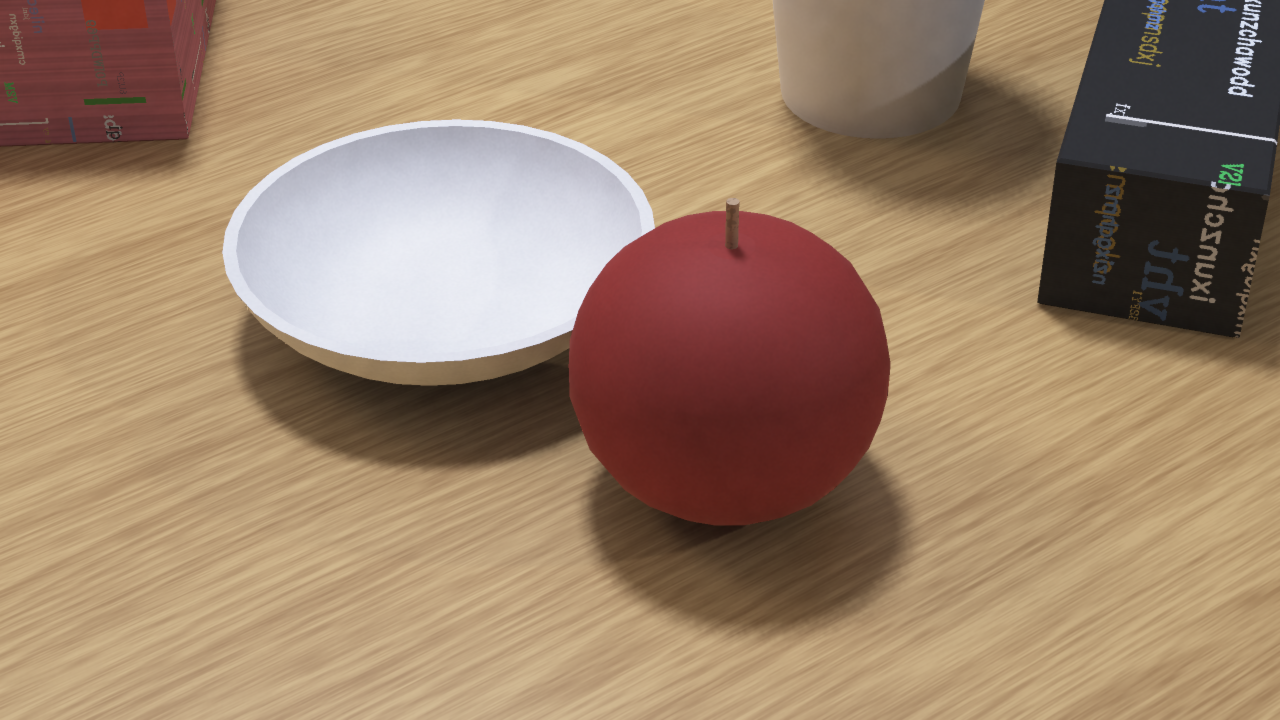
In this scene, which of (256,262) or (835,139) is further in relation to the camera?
(835,139)

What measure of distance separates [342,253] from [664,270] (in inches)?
4.84

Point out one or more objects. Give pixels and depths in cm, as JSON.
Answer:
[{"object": "bowl", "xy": [432, 248], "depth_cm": 49.9}]

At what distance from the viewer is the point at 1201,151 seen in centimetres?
46.4

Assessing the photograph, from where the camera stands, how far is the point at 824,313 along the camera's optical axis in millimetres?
395

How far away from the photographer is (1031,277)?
19.51 inches

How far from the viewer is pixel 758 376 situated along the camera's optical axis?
0.39 metres

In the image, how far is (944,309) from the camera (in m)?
0.49

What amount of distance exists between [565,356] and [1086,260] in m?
0.12

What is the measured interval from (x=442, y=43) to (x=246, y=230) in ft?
0.43

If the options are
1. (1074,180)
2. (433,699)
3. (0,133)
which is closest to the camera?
(433,699)

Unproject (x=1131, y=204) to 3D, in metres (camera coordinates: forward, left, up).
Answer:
(0.463, -0.109, 0.035)

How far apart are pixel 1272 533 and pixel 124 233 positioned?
0.28 m

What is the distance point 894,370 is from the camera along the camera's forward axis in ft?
1.53

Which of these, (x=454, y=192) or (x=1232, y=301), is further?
(x=454, y=192)

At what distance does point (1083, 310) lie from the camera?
48.3 centimetres

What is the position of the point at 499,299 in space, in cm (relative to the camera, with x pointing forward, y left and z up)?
(48.3, 3.3, 1.4)

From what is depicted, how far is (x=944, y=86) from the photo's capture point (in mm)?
541
